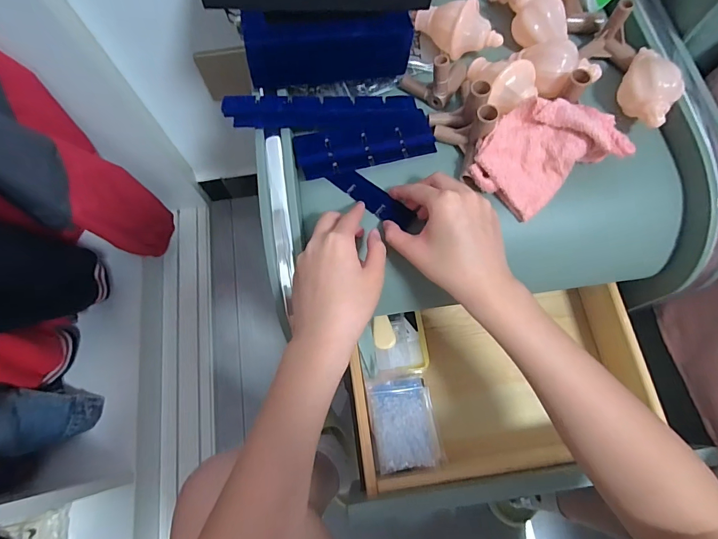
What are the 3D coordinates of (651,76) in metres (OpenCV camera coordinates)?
(0.270, -0.178, 0.366)

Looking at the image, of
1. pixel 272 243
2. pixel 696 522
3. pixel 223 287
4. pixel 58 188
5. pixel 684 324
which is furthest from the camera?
pixel 223 287

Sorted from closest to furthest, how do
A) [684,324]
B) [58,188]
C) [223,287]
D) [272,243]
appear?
[272,243]
[684,324]
[58,188]
[223,287]

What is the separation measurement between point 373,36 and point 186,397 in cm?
69.0

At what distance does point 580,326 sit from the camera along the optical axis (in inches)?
20.63

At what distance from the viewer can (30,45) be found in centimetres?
47.2

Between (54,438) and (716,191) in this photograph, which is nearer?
(716,191)

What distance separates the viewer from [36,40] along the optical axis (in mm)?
471

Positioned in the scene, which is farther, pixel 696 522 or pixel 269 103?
pixel 269 103

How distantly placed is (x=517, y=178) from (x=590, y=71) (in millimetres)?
120

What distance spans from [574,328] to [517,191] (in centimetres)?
25.5

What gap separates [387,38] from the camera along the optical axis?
1.238 feet

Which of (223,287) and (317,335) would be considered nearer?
(317,335)

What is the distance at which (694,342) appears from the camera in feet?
1.512

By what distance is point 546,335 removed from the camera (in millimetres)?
296

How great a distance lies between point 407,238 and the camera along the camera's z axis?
0.338 metres

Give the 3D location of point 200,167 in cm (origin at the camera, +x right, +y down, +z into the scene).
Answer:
(-32.4, -20.8, 81.1)

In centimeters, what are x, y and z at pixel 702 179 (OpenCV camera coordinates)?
(32.1, -8.5, 37.0)

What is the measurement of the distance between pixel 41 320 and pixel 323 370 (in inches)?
20.50

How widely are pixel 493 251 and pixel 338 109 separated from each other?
201mm

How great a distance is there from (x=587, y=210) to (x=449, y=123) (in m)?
0.207

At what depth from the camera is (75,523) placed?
0.619 m

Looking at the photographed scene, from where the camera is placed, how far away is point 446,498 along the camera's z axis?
2.321 ft
